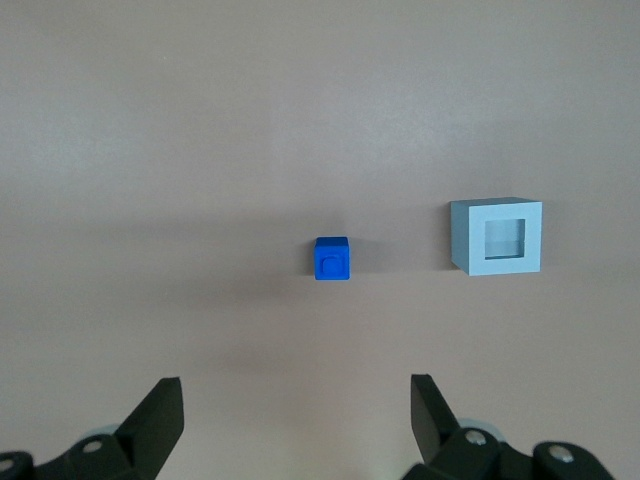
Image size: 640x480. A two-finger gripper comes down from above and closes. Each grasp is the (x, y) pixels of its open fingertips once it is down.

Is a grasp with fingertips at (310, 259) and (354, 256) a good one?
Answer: Yes

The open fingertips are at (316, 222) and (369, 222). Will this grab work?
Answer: No

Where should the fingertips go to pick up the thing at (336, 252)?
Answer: [[307, 258], [356, 257]]

